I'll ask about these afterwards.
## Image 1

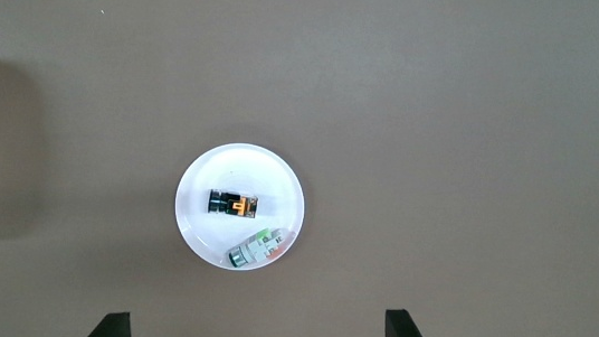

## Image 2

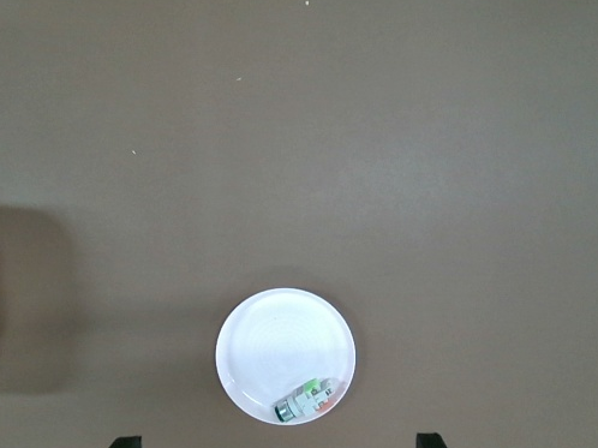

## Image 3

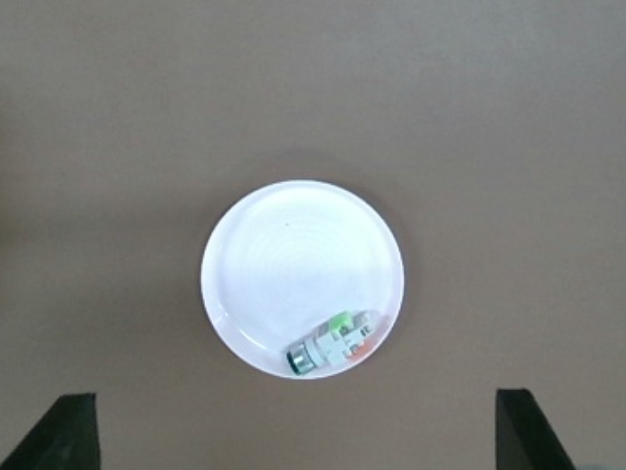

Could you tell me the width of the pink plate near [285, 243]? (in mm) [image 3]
The real width of the pink plate near [285, 243] is roughly 186 mm.

